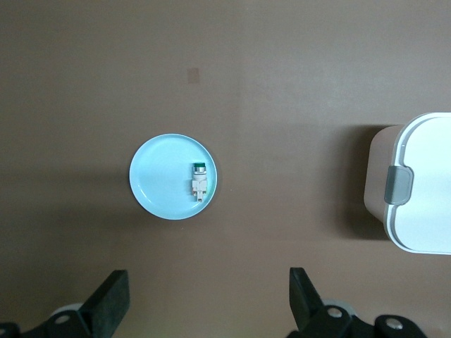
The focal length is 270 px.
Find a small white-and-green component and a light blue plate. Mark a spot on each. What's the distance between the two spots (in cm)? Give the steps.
Small white-and-green component: at (198, 184), depth ~ 56.0 cm
Light blue plate: at (158, 177), depth ~ 58.8 cm
Difference across the image ~ 8.9 cm
Depth difference = 58.8 - 56.0 = 2.8 cm
Distance = sqrt(difference across the image**2 + depth difference**2) = sqrt(8.9**2 + 2.8**2) = 9.3 cm
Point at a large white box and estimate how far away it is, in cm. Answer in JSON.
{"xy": [419, 212], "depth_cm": 45.0}
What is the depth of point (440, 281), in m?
0.638
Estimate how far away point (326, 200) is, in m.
0.605
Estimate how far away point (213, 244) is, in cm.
61.8
